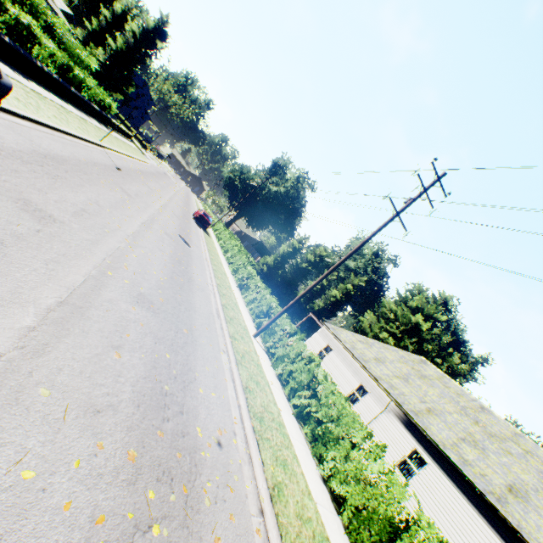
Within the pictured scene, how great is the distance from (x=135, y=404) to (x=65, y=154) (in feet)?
30.6

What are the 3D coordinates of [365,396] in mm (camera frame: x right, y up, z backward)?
(6280, -8383, -18188)

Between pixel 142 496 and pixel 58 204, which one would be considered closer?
pixel 142 496

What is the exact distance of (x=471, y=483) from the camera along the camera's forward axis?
1216cm

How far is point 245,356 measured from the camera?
9445 mm

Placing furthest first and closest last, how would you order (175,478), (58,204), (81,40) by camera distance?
1. (81,40)
2. (58,204)
3. (175,478)

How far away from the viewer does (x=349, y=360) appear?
21.1 meters

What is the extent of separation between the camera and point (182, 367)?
5.61 m

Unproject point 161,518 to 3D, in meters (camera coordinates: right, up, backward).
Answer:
(-1.20, -2.70, -2.96)

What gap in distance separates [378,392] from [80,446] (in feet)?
61.0

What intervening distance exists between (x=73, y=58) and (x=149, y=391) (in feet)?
77.8

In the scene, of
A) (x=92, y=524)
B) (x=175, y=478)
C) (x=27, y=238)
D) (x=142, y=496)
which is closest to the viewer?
(x=92, y=524)

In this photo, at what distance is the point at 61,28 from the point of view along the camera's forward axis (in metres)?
17.3

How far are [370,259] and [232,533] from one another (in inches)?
2467

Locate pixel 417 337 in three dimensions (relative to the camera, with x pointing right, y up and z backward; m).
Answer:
(24.74, -11.18, -46.16)

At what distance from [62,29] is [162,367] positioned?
24.8m

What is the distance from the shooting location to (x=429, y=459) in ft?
45.2

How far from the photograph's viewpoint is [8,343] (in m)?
2.93

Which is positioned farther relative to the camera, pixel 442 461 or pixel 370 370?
pixel 370 370

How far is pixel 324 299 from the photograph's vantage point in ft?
178

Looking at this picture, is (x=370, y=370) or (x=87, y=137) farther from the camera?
(x=370, y=370)

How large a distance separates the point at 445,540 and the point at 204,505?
18.6ft

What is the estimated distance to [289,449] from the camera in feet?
22.7
